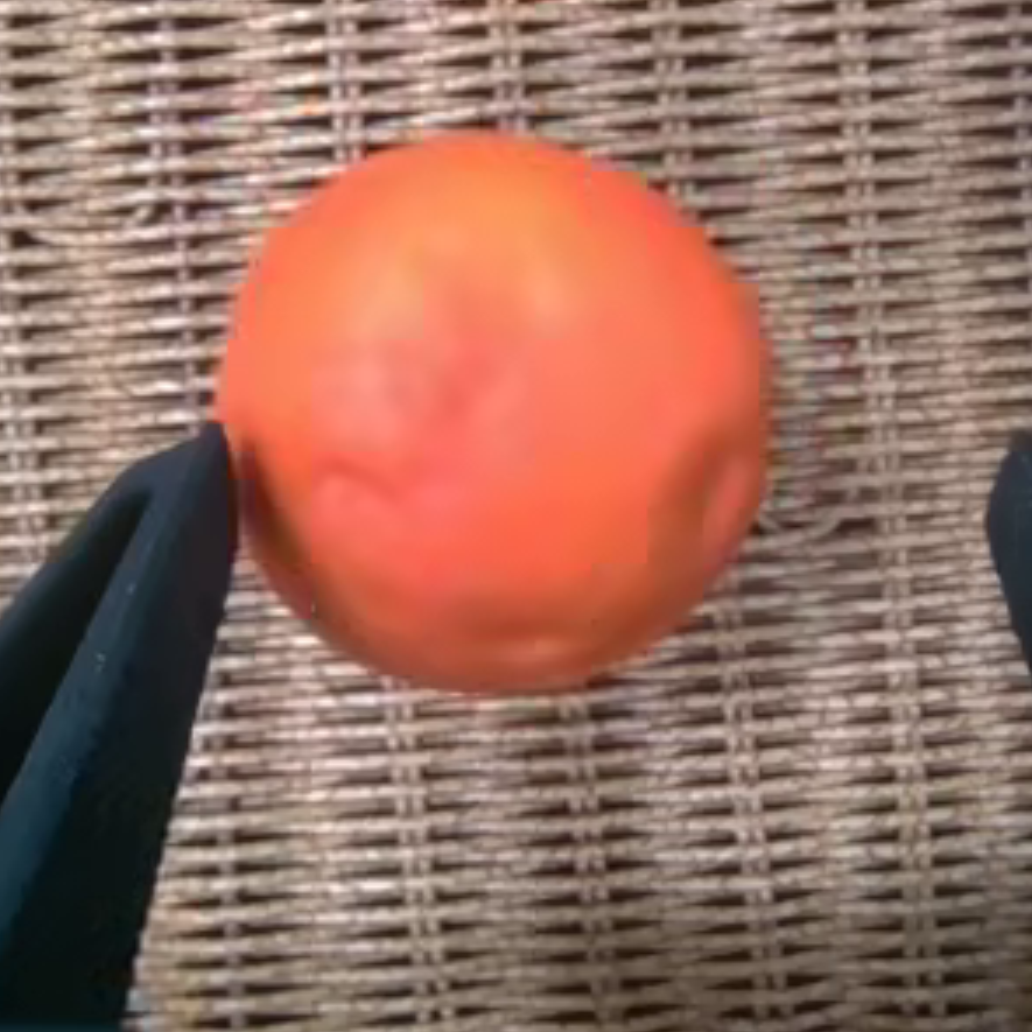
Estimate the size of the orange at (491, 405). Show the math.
True span ≈ 6.4 cm
Edges: (481, 691), (502, 139)
Span in the image = sqrt((502 - 481)^2 + (691 - 139)^2) = 552 px
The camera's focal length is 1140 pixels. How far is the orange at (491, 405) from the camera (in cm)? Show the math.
Depth = focal length * true span / span in the image = 1140 * 6.4 / 552 = 13.2 cm
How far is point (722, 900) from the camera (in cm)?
19.4
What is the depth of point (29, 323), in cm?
19.2
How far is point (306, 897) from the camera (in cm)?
19.2
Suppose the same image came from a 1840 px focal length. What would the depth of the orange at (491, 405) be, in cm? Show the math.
Depth = focal length * true span / span in the image = 1840 * 6.4 / 552 = 21.3 cm
